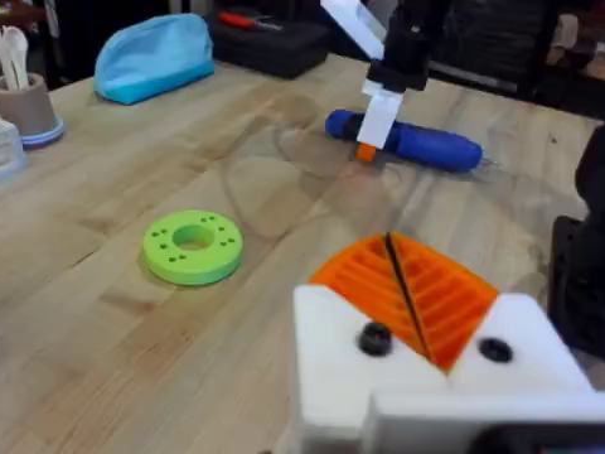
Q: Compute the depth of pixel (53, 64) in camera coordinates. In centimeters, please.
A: Approx. 255 cm
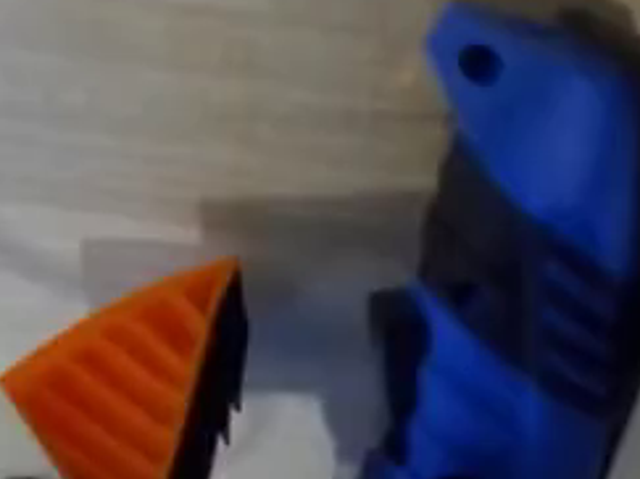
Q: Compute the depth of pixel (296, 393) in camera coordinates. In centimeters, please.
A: Approx. 22 cm
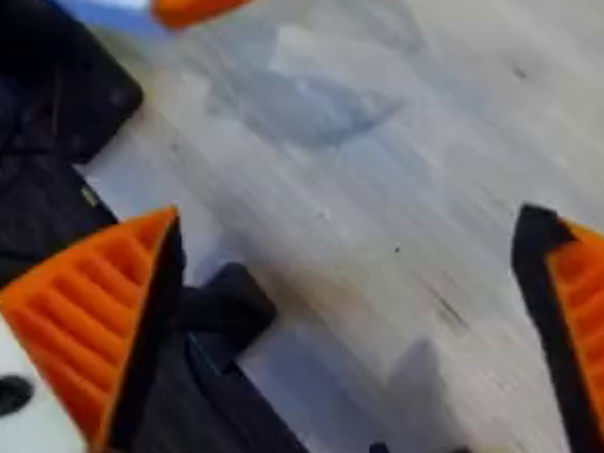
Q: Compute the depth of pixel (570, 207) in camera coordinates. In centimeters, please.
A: Approx. 40 cm
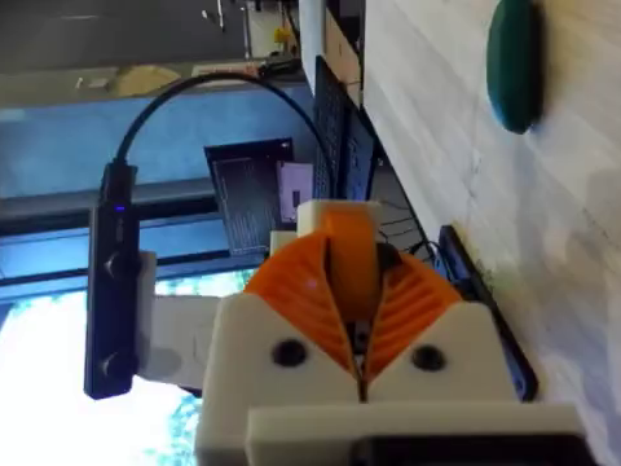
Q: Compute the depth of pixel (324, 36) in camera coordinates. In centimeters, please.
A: Approx. 203 cm
